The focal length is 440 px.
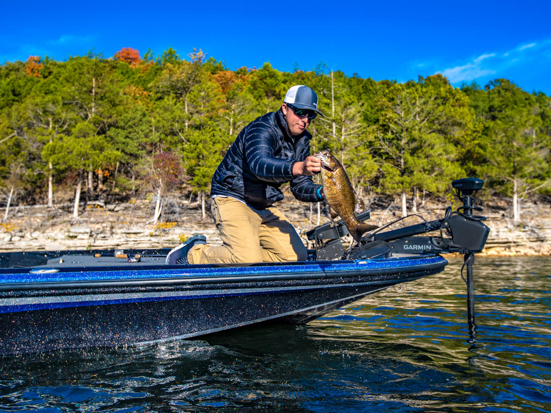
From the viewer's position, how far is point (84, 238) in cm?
2585

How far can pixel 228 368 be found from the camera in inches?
166

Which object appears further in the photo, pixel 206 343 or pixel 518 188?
pixel 518 188

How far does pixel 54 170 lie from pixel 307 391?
3514cm

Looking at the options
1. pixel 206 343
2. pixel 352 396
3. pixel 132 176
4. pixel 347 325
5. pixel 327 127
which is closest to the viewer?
pixel 352 396

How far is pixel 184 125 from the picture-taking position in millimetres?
38164

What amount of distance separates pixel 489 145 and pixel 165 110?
93.1ft

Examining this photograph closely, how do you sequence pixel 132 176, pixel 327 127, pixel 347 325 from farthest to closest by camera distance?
pixel 132 176 → pixel 327 127 → pixel 347 325

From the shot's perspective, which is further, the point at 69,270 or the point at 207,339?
the point at 207,339

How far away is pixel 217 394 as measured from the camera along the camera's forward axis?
3.61 m

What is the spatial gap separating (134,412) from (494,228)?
3106cm

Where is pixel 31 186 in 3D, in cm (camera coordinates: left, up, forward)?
(2011, 164, 3654)

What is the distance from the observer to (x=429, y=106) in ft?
119

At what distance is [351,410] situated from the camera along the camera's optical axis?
3.28m

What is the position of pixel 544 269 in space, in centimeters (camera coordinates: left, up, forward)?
(-950, -223, 1510)

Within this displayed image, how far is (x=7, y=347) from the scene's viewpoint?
4.18 m

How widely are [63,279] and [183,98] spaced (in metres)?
40.4

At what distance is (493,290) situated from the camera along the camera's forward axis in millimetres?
9875

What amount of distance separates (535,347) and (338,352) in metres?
2.32

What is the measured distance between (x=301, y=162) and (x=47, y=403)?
2809 mm

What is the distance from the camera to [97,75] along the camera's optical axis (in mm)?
38237

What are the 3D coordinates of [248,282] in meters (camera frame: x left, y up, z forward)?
(0.27, -0.76, 4.41)

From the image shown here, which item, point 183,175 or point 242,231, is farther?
point 183,175
